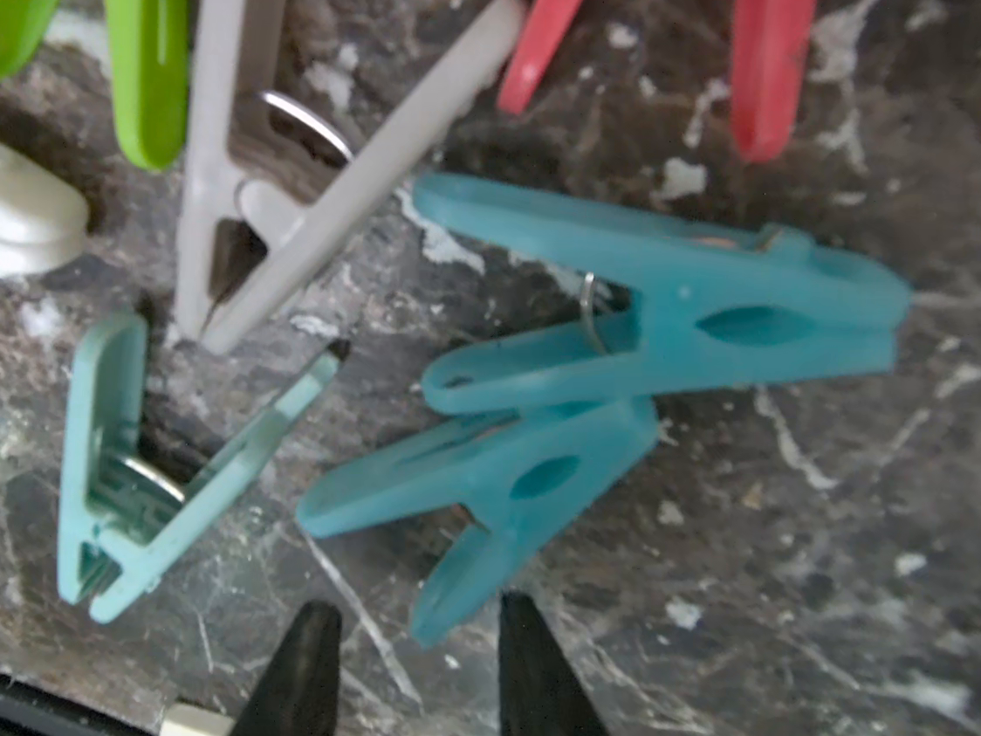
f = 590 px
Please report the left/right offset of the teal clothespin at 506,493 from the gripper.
right 1.2 cm
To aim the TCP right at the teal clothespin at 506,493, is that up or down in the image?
up
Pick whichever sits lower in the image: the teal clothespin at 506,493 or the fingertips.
the fingertips
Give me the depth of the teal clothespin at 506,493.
8.2 cm
